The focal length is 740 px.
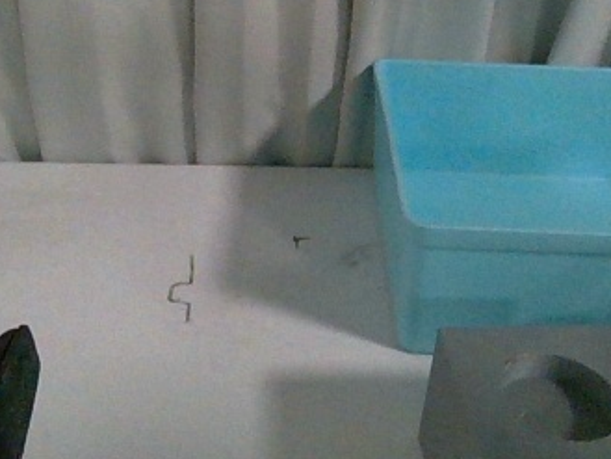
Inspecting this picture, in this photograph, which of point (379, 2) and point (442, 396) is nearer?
point (442, 396)

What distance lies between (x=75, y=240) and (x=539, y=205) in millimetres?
372

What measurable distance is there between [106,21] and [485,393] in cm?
38.9

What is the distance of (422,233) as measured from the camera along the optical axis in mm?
407

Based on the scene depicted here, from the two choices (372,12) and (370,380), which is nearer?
(370,380)

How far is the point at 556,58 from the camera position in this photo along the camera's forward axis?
1.991 ft

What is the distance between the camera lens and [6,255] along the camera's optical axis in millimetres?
530

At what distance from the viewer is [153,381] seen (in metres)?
0.44

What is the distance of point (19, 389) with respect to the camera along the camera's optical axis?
93 mm

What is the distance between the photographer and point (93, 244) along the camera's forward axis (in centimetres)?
54.6

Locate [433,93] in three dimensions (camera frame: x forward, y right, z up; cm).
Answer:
(60.5, 10.4, 11.1)

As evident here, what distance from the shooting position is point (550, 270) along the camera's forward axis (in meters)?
0.42

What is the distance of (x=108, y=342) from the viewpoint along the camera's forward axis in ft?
1.53

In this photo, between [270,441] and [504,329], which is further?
[270,441]

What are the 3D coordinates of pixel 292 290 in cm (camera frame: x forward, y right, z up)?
(51.8, -1.0, -4.2)

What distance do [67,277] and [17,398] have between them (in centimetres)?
44.3

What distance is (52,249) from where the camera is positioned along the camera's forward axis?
0.54m

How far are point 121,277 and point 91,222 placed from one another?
0.243 ft

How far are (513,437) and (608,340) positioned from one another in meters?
0.09

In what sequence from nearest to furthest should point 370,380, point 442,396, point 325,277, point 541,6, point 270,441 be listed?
point 442,396 < point 270,441 < point 370,380 < point 325,277 < point 541,6

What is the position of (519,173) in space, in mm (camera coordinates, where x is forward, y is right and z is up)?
(655, 185, 49)

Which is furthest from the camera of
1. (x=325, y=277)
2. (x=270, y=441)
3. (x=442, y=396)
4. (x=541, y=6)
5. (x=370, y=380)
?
(x=541, y=6)

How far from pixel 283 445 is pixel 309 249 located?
176 millimetres
